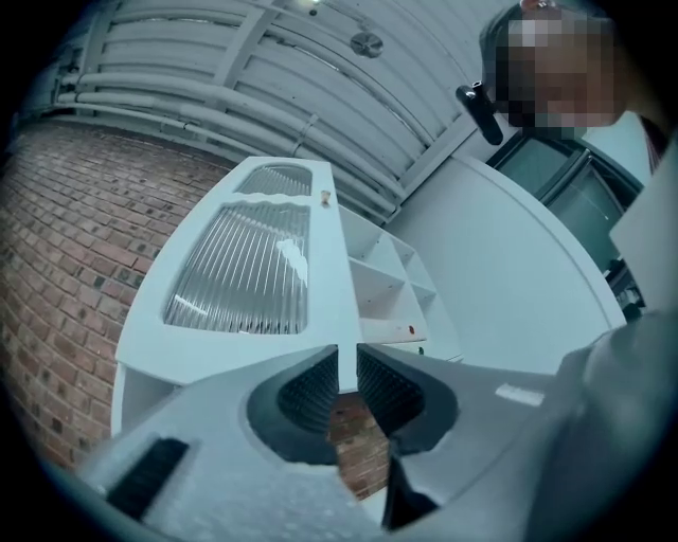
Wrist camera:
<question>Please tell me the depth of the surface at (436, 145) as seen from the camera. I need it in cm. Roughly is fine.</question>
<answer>Roughly 120 cm</answer>
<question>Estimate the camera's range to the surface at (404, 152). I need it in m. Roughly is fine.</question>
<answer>Roughly 1.33 m</answer>
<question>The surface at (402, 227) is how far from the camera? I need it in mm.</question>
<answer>Roughly 1521 mm</answer>
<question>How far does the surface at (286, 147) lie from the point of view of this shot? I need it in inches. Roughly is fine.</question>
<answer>Roughly 35 in</answer>
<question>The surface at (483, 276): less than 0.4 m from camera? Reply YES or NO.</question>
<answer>NO</answer>
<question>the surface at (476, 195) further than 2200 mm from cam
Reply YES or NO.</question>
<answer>NO</answer>
